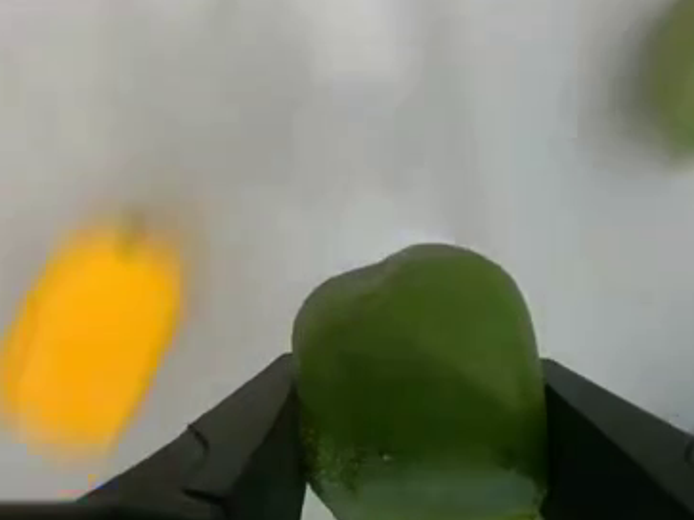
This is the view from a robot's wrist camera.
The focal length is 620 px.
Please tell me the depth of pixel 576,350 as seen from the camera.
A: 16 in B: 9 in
B

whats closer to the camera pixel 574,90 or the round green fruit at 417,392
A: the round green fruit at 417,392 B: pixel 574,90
A

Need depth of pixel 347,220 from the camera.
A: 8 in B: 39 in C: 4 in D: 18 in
A

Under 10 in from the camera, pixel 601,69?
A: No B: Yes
B

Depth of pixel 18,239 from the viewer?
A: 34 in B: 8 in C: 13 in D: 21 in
B

